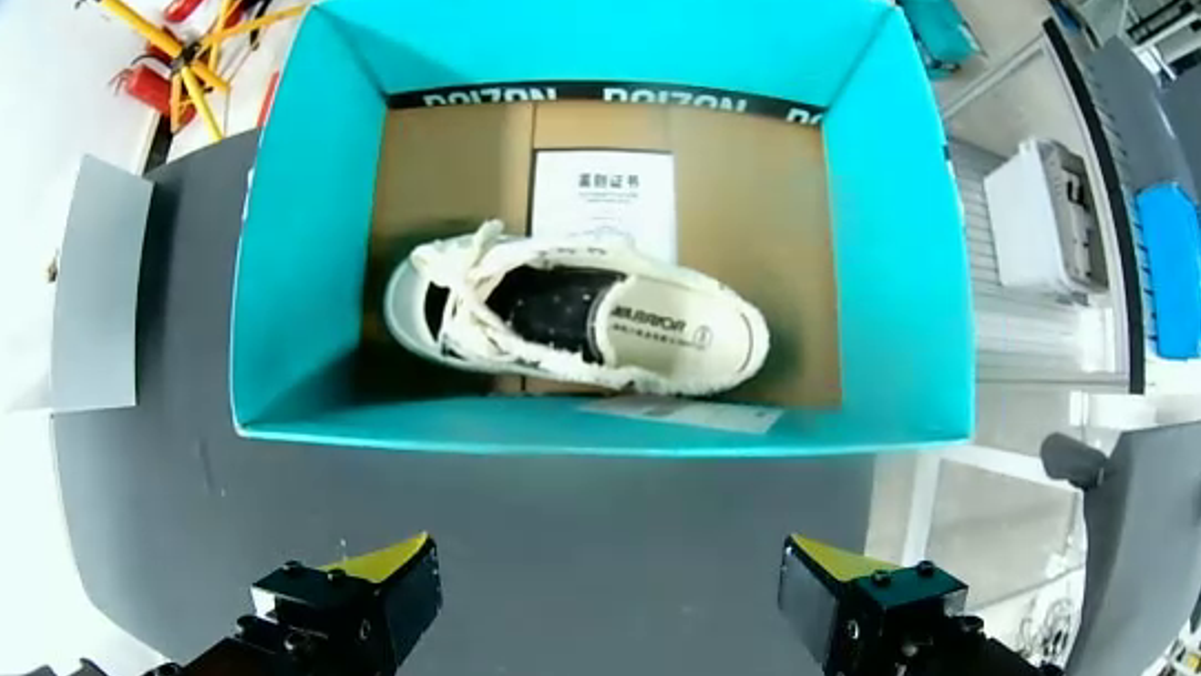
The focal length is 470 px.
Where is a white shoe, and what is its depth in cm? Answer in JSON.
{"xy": [603, 315], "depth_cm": 25.6}
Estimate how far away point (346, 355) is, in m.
0.32
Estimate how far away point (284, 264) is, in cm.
23.1
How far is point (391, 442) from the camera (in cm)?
19.2
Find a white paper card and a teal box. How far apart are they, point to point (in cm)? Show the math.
White paper card: at (590, 193), depth ≈ 34.4 cm
Teal box: at (373, 49), depth ≈ 25.4 cm
Gap in the image plane ≈ 19.4 cm
Depth gap = 34.4 - 25.4 = 9.0 cm
Distance = √(gap in the image plane² + depth gap²) = √(19.4² + 9.0²) = 21.4 cm
